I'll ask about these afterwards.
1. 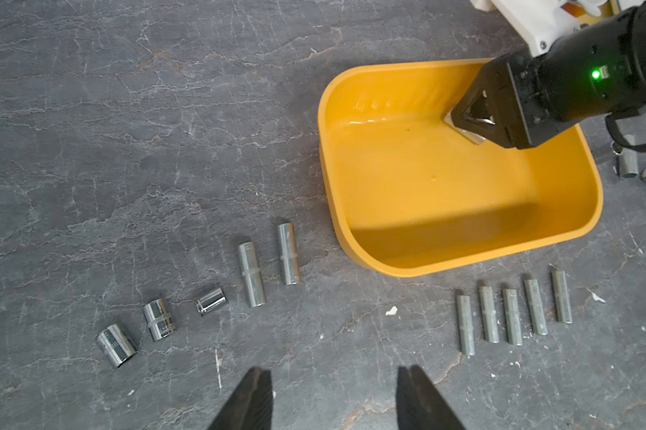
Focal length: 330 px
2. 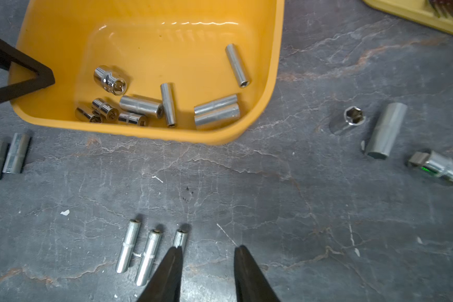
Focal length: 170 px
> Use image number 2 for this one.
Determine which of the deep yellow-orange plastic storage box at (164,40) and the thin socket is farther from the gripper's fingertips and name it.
the deep yellow-orange plastic storage box
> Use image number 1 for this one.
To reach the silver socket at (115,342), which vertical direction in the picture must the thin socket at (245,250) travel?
down
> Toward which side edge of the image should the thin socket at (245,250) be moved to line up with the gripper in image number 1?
right
